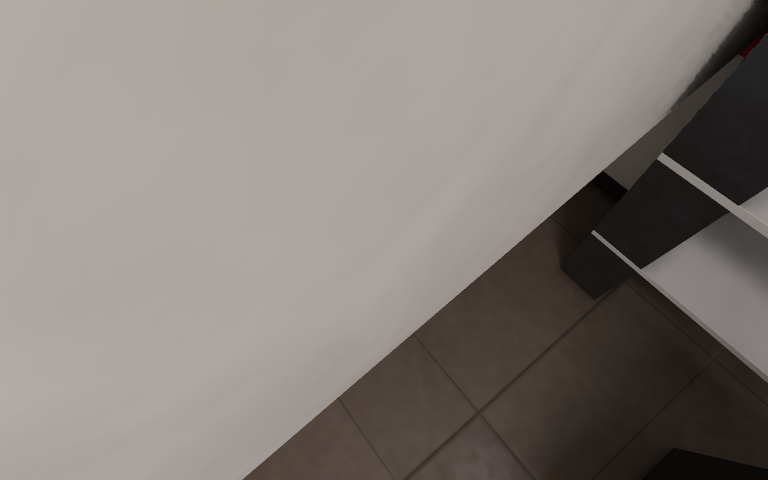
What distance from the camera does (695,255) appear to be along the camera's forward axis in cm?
122.7

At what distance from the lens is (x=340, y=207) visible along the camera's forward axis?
0.865 ft

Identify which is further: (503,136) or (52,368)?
(503,136)

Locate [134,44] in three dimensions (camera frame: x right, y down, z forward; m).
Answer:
(-0.073, -0.058, 0.119)

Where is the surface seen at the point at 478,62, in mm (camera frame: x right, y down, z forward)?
(58, -108, 245)

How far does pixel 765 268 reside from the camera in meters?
1.185

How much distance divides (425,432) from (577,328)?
72.6cm

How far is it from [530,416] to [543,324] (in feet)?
1.162

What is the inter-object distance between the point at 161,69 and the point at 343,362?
0.521 metres

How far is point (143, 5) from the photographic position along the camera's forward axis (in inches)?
4.45

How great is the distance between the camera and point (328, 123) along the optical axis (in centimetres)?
19.8

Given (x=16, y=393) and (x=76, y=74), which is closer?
(x=76, y=74)

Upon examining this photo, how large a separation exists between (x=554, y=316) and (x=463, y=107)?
1553 mm

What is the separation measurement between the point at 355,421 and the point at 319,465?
0.209 m

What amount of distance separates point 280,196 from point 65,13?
0.393ft

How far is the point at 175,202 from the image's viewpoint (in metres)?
0.171

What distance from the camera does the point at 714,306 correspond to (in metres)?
1.169

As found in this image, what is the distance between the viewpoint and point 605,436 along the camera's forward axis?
57.44 inches

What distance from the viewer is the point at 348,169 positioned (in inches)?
9.36

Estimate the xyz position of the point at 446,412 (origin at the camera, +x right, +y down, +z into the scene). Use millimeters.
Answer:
(243, 670, 1563)

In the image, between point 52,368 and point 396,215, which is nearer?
point 52,368

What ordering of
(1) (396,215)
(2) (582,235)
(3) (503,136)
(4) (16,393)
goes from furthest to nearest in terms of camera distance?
1. (2) (582,235)
2. (3) (503,136)
3. (1) (396,215)
4. (4) (16,393)

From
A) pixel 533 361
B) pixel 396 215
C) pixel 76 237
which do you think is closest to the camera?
pixel 76 237
